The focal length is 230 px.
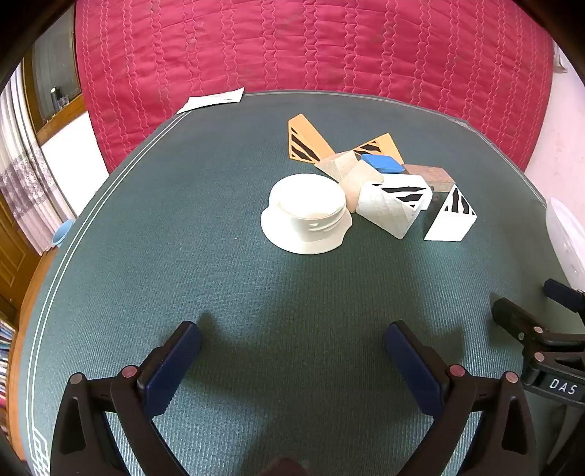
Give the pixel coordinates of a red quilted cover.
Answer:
(311, 48)

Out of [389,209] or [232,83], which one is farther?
[232,83]

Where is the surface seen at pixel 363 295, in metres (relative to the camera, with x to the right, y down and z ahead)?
(0.041, 0.022, 0.126)

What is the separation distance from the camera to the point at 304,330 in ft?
0.375

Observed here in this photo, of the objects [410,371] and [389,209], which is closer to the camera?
[410,371]

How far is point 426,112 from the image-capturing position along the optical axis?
397 mm

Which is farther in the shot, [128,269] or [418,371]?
[128,269]

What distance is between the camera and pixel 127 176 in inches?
8.82

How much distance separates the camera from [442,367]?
0.063 meters

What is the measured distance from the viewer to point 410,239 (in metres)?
0.152

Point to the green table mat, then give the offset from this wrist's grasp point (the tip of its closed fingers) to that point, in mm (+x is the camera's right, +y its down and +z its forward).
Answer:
(205, 227), offset (-67, -58, 30)

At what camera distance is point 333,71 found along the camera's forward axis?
420 millimetres

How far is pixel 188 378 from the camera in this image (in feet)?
0.317

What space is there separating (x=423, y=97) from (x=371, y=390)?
0.708 m

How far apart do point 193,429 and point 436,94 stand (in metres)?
0.798

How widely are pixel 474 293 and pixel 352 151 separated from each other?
15.7 cm

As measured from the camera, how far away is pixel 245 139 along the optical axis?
0.835 feet

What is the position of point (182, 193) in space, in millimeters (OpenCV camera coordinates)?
(-106, -61, 189)

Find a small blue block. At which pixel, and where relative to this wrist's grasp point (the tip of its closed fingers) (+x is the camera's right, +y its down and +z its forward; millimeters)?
(382, 163), offset (73, -113, 34)

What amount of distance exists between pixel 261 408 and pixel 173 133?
40.1 centimetres
